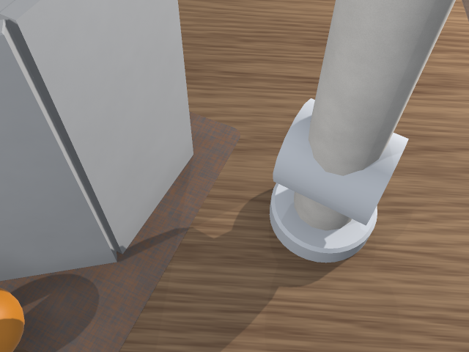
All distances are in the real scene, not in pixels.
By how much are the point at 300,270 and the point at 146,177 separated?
8.30 inches

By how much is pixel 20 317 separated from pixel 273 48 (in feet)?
1.749

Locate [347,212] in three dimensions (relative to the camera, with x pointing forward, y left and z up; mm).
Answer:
(467, -113, -36)

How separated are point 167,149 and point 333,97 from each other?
9.66 inches

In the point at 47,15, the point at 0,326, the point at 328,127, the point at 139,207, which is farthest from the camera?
the point at 139,207

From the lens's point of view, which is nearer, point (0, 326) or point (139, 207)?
point (0, 326)

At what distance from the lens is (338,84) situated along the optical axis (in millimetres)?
355

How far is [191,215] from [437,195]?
321mm

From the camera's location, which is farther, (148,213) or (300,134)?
(148,213)

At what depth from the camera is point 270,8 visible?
0.818m

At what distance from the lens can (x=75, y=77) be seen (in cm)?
34.8

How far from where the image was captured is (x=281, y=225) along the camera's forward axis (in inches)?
21.54

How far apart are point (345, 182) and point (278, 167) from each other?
2.72 inches

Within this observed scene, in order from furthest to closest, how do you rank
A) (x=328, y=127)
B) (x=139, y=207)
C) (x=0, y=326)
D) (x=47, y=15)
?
(x=139, y=207) > (x=0, y=326) > (x=328, y=127) > (x=47, y=15)

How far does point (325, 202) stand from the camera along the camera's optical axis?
474 millimetres

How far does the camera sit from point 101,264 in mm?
549

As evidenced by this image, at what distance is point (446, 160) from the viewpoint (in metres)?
0.642

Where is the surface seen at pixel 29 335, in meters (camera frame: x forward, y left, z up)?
(0.506, 0.222, -0.173)

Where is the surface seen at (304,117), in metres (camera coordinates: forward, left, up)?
(0.460, -0.069, 0.057)

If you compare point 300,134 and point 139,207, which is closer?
point 300,134

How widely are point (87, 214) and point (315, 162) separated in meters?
0.226

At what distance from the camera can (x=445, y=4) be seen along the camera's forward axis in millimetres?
282

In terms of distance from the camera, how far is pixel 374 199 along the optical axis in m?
0.437
